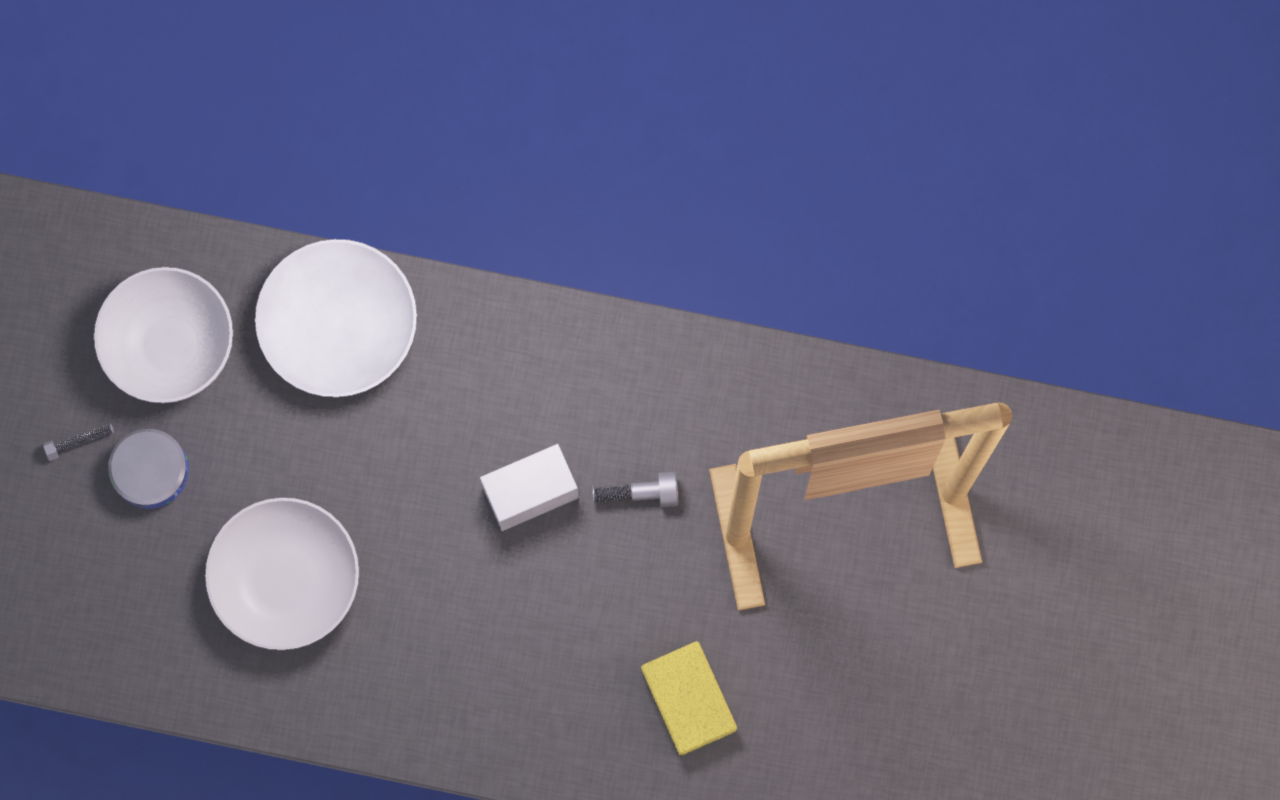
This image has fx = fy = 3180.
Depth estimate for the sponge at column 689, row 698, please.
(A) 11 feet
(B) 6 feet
(A) 11 feet
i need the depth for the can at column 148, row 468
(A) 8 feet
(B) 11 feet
(B) 11 feet
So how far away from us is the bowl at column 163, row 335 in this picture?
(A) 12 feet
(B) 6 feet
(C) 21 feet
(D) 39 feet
(A) 12 feet
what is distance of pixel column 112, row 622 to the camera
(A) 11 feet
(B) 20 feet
(A) 11 feet
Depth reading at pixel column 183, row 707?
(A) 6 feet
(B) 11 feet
(B) 11 feet
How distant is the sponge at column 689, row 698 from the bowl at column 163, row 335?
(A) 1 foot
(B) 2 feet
(B) 2 feet
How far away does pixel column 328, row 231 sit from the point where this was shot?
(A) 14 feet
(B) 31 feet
(A) 14 feet
